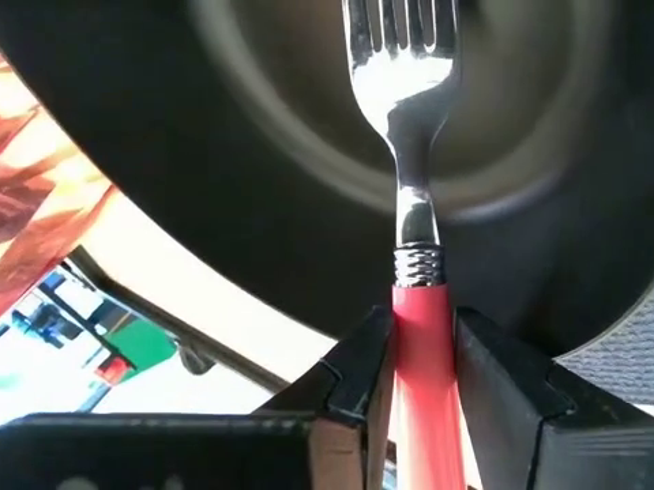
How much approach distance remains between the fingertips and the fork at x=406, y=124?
9 mm
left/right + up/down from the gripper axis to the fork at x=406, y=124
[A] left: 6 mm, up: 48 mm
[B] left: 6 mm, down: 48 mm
A
